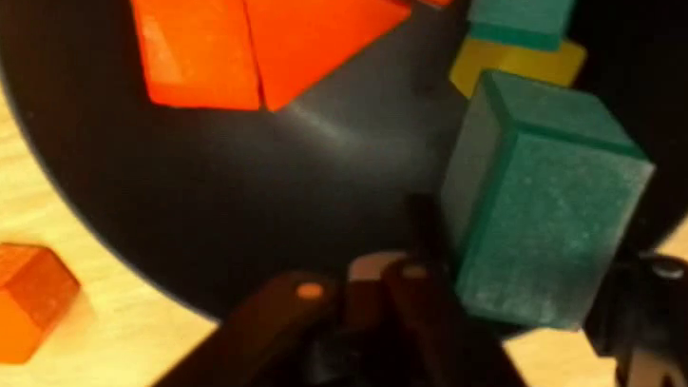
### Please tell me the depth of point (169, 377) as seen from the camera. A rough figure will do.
98 mm

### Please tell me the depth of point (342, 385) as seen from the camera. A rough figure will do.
120 mm

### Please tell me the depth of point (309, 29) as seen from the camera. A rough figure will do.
173 mm

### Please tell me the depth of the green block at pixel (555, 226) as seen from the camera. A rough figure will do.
129 mm

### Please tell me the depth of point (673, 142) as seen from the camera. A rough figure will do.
158 mm

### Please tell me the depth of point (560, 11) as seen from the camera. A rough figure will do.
165 mm

